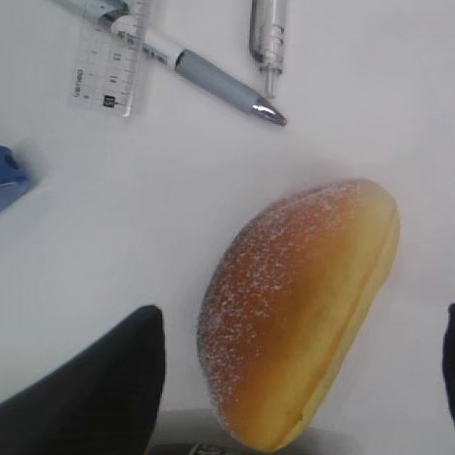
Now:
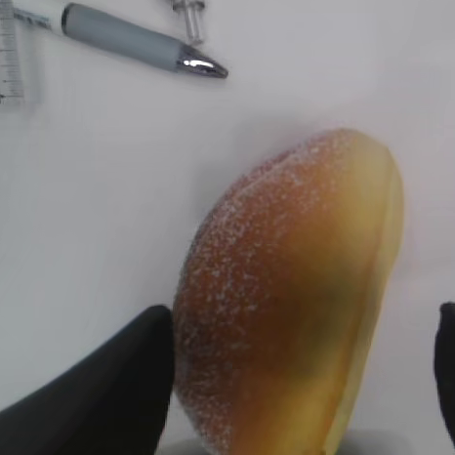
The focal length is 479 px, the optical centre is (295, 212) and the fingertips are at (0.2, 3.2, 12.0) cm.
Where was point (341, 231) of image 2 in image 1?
[351, 248]
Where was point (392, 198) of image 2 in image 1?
[391, 234]
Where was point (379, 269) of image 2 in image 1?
[372, 283]
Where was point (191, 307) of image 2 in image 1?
[234, 278]
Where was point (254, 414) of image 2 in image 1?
[259, 369]
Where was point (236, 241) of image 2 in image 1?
[276, 238]
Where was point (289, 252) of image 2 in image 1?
[311, 254]
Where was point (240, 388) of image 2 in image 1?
[254, 346]
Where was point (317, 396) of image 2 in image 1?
[307, 367]
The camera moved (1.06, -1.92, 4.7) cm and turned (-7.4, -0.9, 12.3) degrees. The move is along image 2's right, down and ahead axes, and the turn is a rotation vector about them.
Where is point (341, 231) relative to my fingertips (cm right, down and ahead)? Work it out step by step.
Match in image 1: (351, 248)
Lens distortion: small
Corrected for the turn = (351, 248) rotated by (7.4, 0.9, -12.3) degrees = (358, 173)
Parallax in y = 173 - 231 = -58 px
Pixels from centre = 173 - 212 = -39 px
Depth = (focal length * move down - pixels from centre * move ahead) / parallax = (479 * (-1.92) - (-39) * 4.7) / (-58) = (-919.68 - (-183.3)) / (-58) = -736.38 / (-58) = 12.7 cm
Right of the camera = (x - centre x) * depth / focal length = (341 - 295) * 12.7 / 479 = 1.2 cm
Down from the camera = (y - centre y) * depth / focal length = (231 - 212) * 12.7 / 479 = 0.5 cm
Offset = (right, down, depth) - fingertips = (1.2, 0.5, 12.7) - (0.2, 3.2, 12.0) = (1.0, -2.7, 0.7) cm
Would the fingertips close on that exact spot? no
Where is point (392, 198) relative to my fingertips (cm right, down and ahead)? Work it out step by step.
Match in image 1: (391, 234)
Lens distortion: small
Corrected for the turn = (391, 234) rotated by (7.4, 0.9, -12.3) degrees = (395, 150)
Parallax in y = 150 - 198 = -48 px
Pixels from centre = 150 - 212 = -62 px
Depth = (focal length * move down - pixels from centre * move ahead) / parallax = (479 * (-1.92) - (-62) * 4.7) / (-48) = (-919.68 - (-291.4)) / (-48) = -628.28 / (-48) = 13.1 cm
Right of the camera = (x - centre x) * depth / focal length = (392 - 295) * 13.1 / 479 = 2.7 cm
Down from the camera = (y - centre y) * depth / focal length = (198 - 212) * 13.1 / 479 = -0.4 cm
Offset = (right, down, depth) - fingertips = (2.7, -0.4, 13.1) - (0.2, 3.2, 12.0) = (2.5, -3.6, 1.1) cm
Would the fingertips close on that exact spot? no
